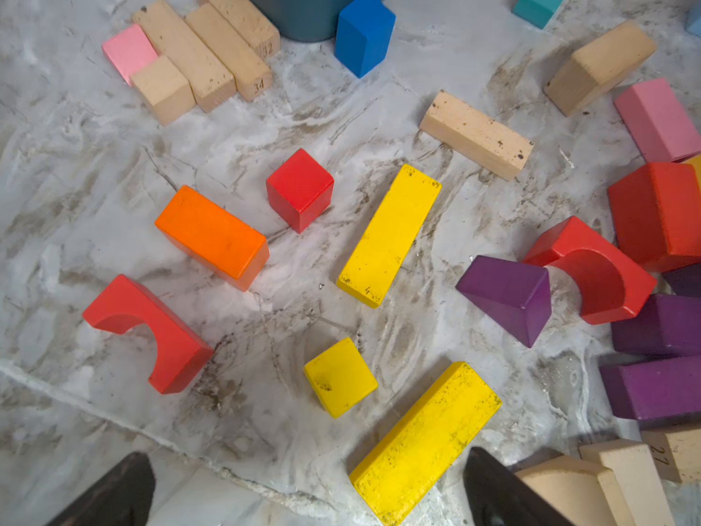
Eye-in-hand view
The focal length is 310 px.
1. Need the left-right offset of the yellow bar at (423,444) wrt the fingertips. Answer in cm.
6.0 cm to the right
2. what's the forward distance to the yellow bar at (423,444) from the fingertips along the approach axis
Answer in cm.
4.9 cm
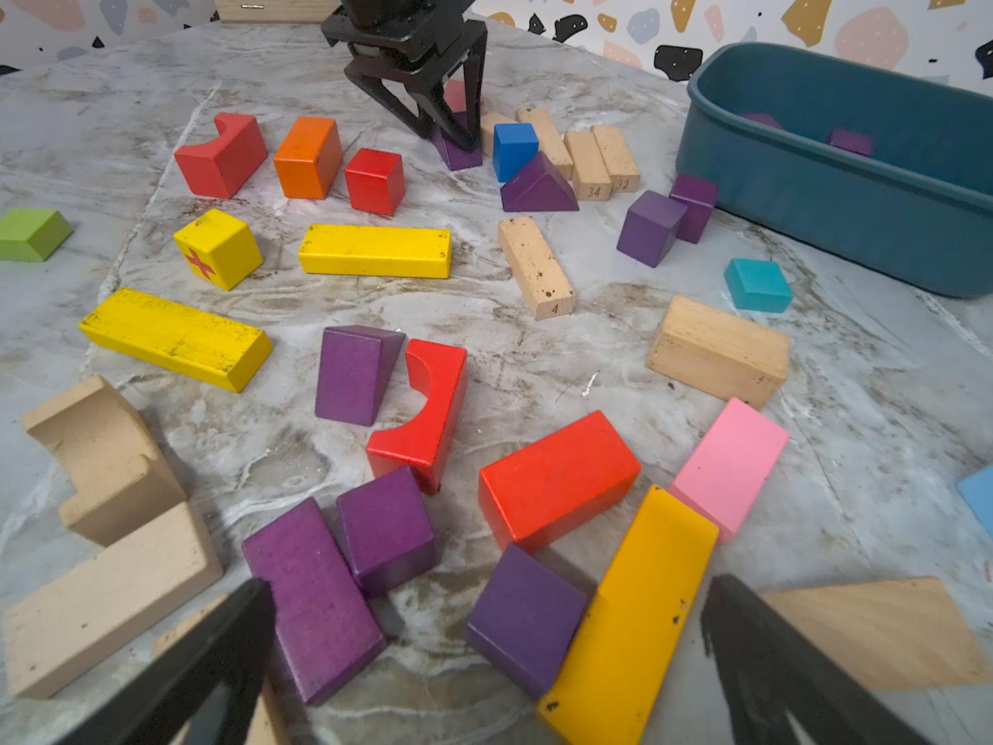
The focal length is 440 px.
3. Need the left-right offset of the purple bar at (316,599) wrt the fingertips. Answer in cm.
6.2 cm to the left
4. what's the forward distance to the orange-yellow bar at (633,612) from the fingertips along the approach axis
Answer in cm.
3.7 cm
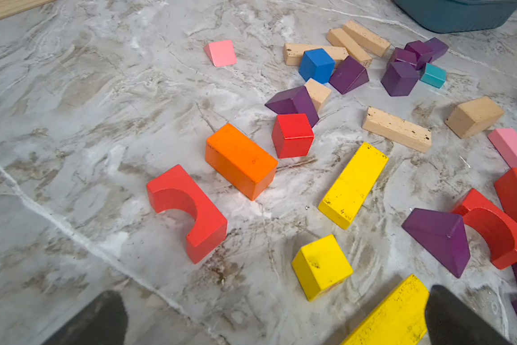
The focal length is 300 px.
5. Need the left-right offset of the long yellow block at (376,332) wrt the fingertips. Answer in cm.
6.5 cm to the right
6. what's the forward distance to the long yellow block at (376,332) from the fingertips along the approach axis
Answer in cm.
5.6 cm
